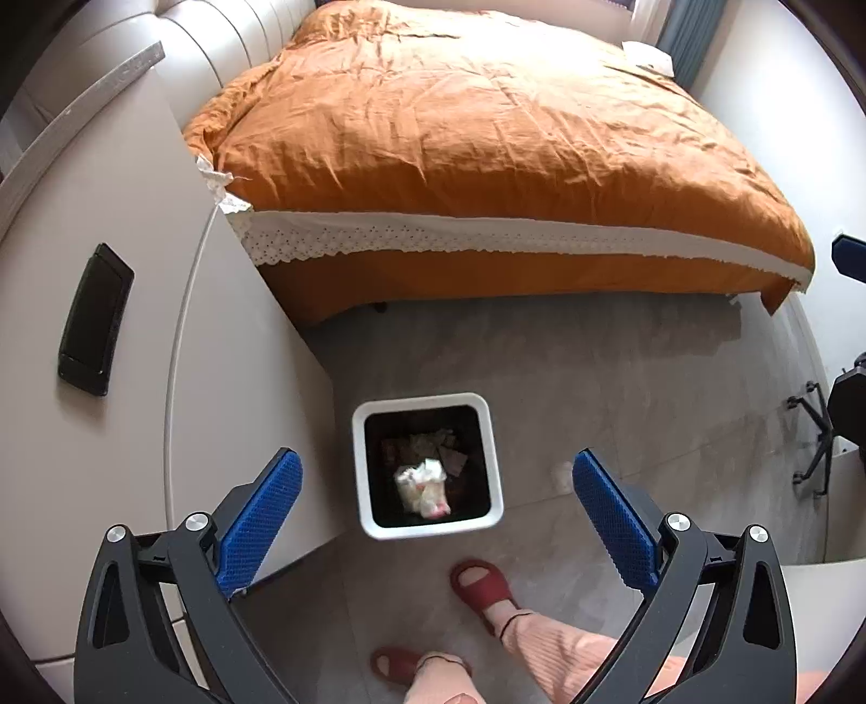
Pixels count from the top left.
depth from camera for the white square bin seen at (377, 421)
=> About 53.1 cm.
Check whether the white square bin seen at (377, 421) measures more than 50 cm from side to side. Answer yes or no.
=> No.
